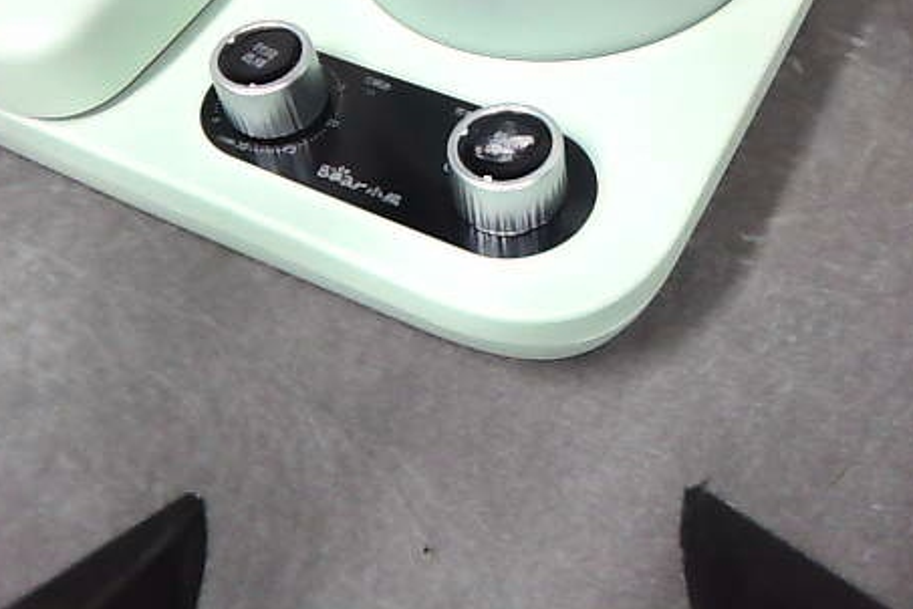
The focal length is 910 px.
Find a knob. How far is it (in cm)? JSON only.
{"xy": [267, 69], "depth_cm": 28.1}
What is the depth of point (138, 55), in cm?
30.6
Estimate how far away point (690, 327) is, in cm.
30.1
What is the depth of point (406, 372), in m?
0.30
